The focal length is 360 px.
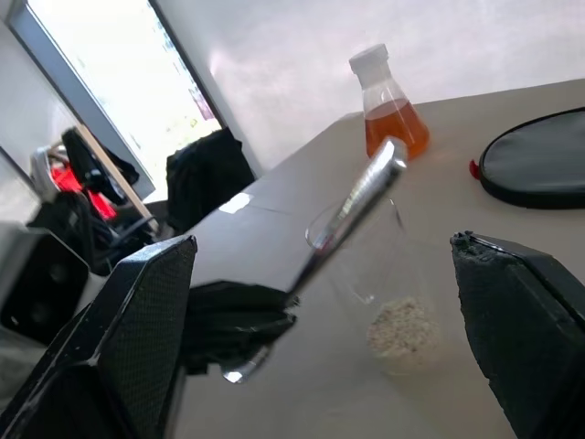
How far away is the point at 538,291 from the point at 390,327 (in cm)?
26.0

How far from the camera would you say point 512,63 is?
75.3 centimetres

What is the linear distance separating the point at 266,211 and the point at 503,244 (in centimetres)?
59.7

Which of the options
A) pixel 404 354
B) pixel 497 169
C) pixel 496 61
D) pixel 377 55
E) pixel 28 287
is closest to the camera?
pixel 28 287

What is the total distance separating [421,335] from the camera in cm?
29.1

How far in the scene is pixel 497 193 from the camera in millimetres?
385

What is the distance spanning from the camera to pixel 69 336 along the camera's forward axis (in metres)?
0.06

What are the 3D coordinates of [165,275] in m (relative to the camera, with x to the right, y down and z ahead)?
(-0.028, 0.013, 0.081)

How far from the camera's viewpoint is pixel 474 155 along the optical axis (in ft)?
1.59

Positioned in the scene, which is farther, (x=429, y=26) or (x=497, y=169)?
(x=429, y=26)

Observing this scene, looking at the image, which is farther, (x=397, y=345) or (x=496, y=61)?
(x=496, y=61)

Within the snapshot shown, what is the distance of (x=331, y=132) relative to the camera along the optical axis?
85.9 cm

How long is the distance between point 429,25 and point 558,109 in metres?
0.47

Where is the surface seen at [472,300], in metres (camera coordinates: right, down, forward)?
(0.045, 0.020, 0.088)

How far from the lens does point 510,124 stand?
505mm

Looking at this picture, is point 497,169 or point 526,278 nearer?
point 526,278

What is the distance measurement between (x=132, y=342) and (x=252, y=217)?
0.62 metres

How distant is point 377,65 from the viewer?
1.765 ft

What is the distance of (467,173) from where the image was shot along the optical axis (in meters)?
0.46

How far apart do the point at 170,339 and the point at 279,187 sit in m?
0.67

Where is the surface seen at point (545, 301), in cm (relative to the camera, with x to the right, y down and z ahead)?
(4.6, 1.5, 6.4)

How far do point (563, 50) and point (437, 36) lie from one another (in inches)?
10.12

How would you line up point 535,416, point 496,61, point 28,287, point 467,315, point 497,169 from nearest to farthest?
point 535,416 < point 467,315 < point 28,287 < point 497,169 < point 496,61
